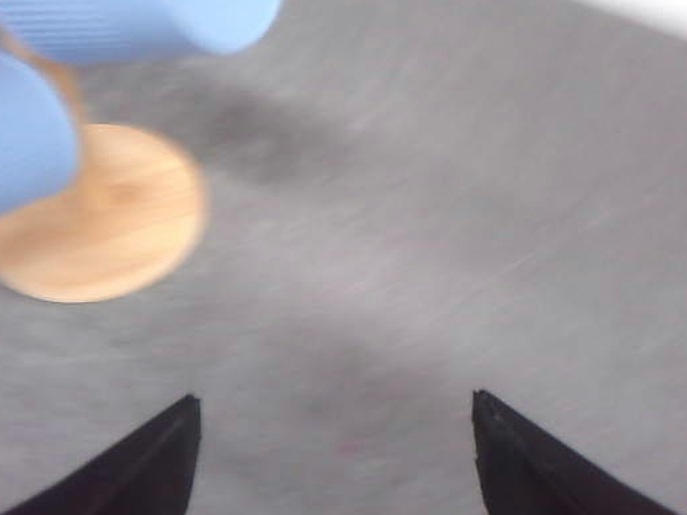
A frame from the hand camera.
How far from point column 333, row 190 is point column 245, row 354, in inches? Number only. 6
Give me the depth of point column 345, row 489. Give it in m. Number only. 0.35
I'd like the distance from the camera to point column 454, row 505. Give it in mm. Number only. 359
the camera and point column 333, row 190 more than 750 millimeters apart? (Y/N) N.
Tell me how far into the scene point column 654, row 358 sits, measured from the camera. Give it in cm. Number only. 43
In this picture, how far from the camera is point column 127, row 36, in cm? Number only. 22
